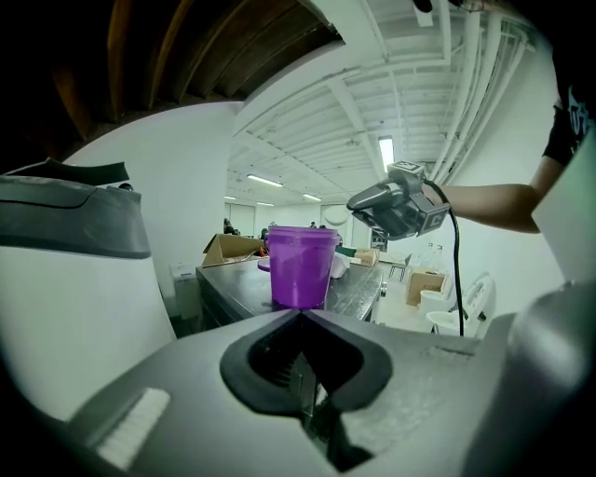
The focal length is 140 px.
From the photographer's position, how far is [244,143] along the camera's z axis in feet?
7.00

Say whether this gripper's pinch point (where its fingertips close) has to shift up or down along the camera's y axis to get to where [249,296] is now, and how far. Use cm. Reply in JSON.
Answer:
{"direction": "down", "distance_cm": 8.0}

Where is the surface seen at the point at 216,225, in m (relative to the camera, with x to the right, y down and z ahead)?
(-0.888, -0.143, 1.380)

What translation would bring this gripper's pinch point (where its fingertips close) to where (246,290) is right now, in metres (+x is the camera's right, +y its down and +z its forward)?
(-0.142, 0.076, 0.223)

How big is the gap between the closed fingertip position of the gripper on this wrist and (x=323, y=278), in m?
0.18

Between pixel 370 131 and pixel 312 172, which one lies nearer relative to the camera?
pixel 370 131

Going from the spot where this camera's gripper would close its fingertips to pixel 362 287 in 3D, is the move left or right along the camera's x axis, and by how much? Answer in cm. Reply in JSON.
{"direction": "right", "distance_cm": 18.1}

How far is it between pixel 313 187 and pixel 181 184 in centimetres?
402.3

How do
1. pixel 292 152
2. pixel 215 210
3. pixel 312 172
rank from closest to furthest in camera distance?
pixel 215 210, pixel 292 152, pixel 312 172

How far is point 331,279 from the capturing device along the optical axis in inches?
17.72

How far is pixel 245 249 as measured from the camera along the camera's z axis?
3.746 feet

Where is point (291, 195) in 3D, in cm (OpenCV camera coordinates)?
(-24.6, -149.7, 463.5)

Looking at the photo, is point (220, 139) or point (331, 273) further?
point (220, 139)

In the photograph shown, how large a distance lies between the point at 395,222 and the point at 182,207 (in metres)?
1.51

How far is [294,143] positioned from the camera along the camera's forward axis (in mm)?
2364

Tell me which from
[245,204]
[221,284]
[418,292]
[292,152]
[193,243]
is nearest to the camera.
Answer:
[221,284]

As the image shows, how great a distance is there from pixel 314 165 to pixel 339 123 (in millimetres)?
1609

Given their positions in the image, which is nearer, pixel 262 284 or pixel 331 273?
pixel 262 284

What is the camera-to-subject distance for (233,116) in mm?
1254

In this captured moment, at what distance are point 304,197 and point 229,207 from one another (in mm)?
2533

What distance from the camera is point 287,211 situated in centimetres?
494.2

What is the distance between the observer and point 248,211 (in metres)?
4.76

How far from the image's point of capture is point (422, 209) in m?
0.18

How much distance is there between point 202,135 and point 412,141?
9.758 feet

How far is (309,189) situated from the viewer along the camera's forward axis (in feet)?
14.99

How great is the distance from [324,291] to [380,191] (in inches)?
9.06

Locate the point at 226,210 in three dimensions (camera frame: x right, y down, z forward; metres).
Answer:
(-2.388, -0.964, 4.287)
